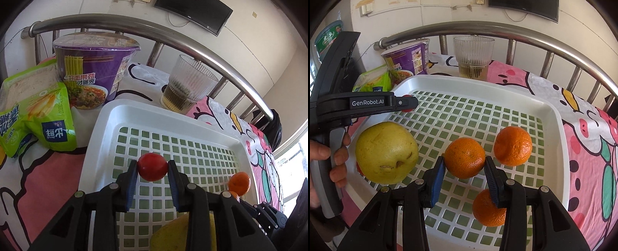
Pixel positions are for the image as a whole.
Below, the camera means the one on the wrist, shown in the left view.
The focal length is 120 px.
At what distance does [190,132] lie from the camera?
0.629ft

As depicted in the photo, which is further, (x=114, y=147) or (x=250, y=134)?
(x=250, y=134)

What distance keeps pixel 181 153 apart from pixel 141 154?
6.3 centimetres

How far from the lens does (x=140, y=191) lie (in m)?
0.12

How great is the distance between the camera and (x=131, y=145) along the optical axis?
0.15 meters

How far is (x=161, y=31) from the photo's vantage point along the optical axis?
25.4 cm

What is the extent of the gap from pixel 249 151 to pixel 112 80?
17.27 inches

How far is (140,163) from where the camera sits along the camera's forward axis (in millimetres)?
114

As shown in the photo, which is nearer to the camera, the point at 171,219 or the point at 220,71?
the point at 171,219

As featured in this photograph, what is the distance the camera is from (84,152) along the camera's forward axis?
0.406 feet

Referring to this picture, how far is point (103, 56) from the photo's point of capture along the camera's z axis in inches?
4.01

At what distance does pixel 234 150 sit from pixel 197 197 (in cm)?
24.3

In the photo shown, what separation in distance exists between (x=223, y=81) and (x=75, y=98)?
1.602 feet

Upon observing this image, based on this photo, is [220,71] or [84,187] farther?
[220,71]

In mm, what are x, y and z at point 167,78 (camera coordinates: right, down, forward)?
(45, -162, 323)

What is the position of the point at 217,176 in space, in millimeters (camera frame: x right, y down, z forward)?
(115, 75, 175)

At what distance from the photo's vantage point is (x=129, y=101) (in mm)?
159
